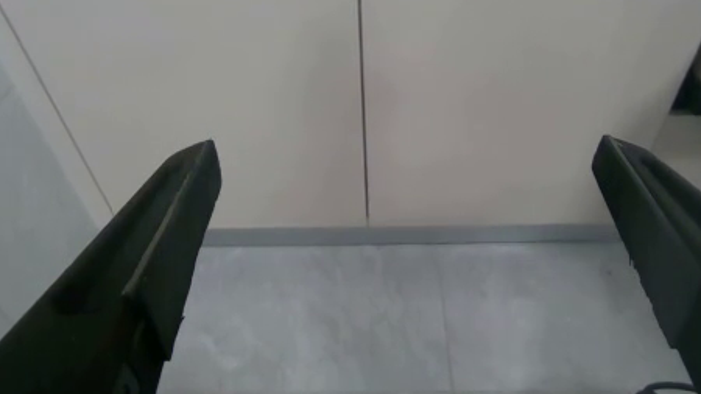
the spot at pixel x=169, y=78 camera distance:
64.8 centimeters.
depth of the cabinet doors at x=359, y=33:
60.3 centimeters.
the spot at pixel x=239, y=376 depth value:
82.8 centimeters.
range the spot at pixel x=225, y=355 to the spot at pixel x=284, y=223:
23.8 centimeters.
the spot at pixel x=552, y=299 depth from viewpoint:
88.2 centimeters.
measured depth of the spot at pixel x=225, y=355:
85.1 centimeters.
